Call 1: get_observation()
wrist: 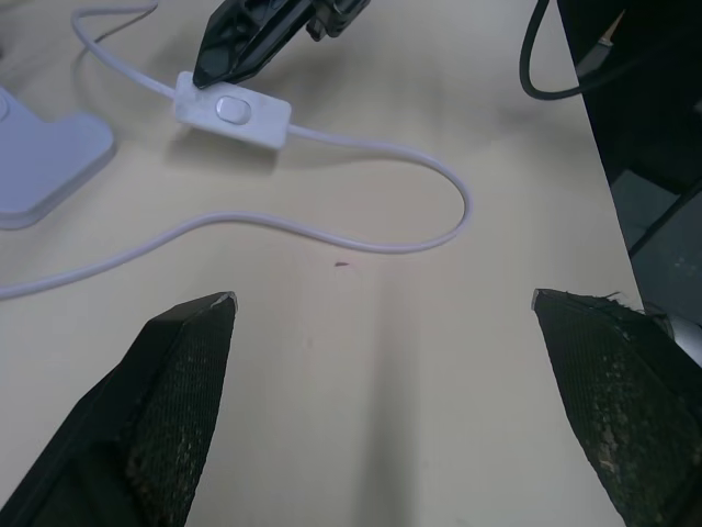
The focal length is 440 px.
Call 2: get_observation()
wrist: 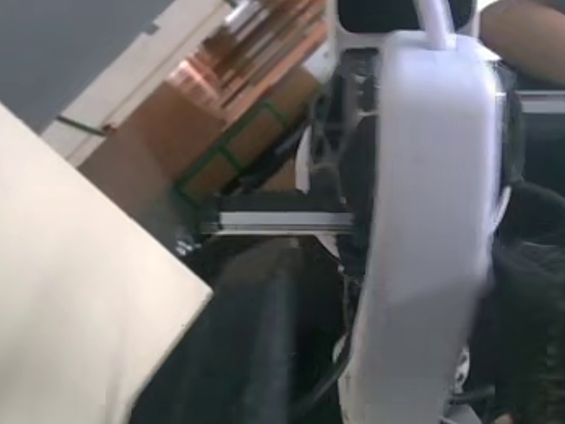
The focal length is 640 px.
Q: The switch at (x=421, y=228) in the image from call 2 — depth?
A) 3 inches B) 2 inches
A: A) 3 inches
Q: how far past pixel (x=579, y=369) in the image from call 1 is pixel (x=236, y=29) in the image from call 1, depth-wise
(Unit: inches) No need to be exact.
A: 5 inches.
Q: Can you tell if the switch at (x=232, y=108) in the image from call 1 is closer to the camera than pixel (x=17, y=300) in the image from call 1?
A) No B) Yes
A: A) No
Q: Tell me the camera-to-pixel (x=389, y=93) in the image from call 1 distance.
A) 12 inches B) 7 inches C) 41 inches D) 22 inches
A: A) 12 inches
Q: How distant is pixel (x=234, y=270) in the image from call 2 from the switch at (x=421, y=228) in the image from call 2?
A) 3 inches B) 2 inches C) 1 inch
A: C) 1 inch
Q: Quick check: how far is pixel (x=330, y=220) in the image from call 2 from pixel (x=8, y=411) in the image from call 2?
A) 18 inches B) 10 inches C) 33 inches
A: B) 10 inches
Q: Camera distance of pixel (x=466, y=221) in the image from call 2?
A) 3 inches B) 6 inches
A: A) 3 inches
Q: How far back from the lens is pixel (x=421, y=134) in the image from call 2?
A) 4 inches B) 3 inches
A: B) 3 inches
